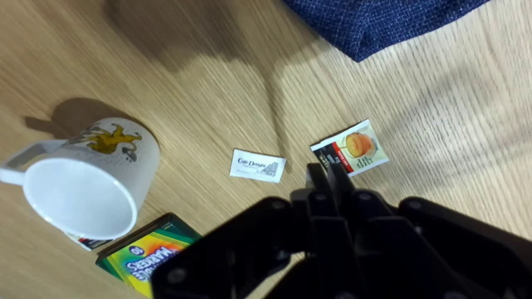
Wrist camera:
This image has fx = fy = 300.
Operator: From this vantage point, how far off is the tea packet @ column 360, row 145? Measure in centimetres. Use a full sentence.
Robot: In camera coordinates, the tea packet @ column 360, row 145 has a depth of 30.9 centimetres.
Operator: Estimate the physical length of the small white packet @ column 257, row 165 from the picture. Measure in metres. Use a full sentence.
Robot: Along its longest axis, the small white packet @ column 257, row 165 measures 0.058 metres.
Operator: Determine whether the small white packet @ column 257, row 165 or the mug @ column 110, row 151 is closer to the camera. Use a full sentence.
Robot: In this photo, of the small white packet @ column 257, row 165 and the mug @ column 110, row 151, the one closer to the camera is the mug.
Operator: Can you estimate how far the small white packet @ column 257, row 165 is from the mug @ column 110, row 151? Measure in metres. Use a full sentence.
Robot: Measured point to point, the mug @ column 110, row 151 and the small white packet @ column 257, row 165 are 0.143 metres apart.
